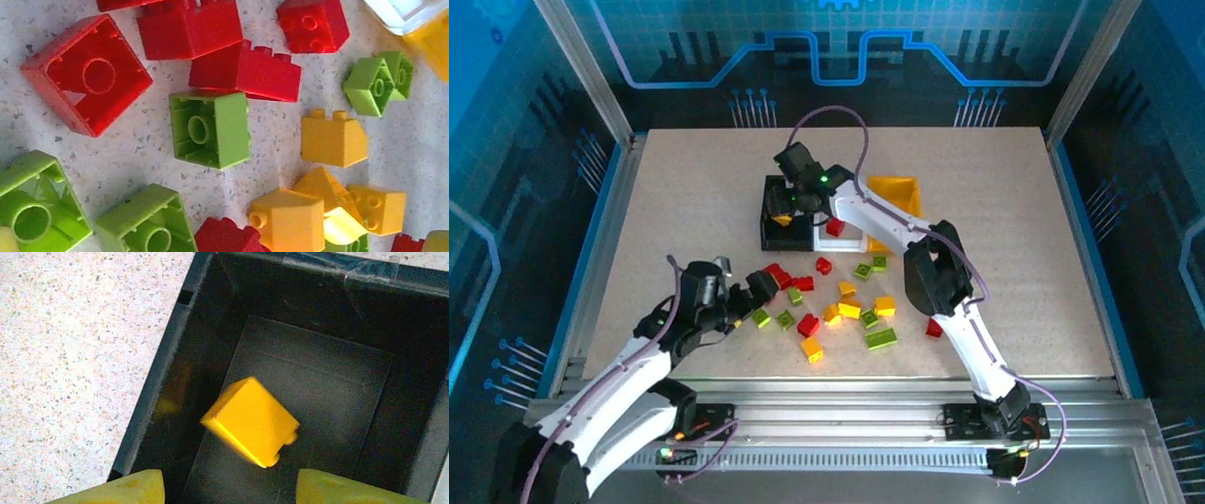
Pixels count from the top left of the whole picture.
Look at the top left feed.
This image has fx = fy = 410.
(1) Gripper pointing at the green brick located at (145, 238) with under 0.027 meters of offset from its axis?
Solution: no
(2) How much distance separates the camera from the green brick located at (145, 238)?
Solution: 0.161 meters
